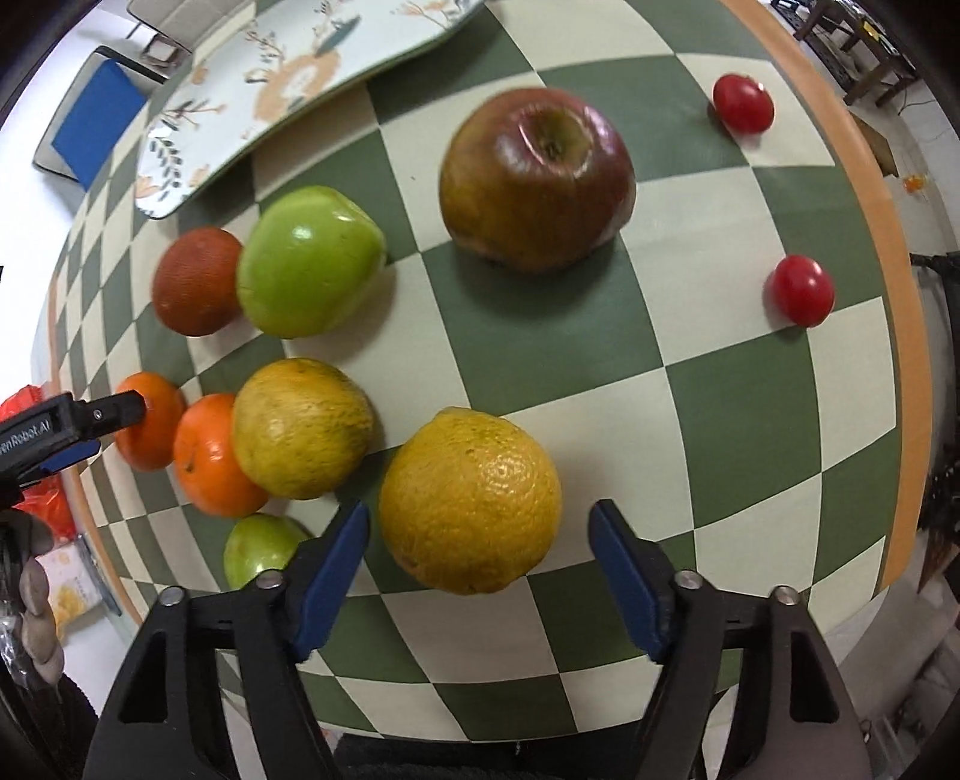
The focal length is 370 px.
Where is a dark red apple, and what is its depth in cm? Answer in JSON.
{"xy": [538, 182], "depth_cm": 8.3}
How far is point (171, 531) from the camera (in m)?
0.22
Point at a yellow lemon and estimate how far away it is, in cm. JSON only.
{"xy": [471, 491], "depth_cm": 10.0}
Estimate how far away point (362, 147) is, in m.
0.14
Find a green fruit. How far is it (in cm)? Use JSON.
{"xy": [311, 258], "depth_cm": 10.7}
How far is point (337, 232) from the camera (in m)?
0.11
